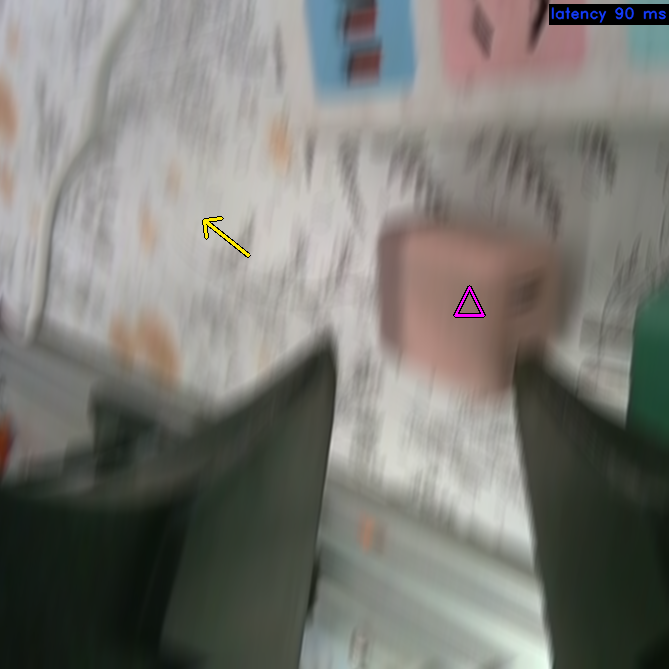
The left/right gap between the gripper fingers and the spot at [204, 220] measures 9.7 centimeters to the left.
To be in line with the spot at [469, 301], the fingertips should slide 1.1 centimeters to the right.
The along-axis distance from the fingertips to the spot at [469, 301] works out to 1.5 centimeters.
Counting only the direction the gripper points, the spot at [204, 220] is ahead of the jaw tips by 11.4 centimeters.
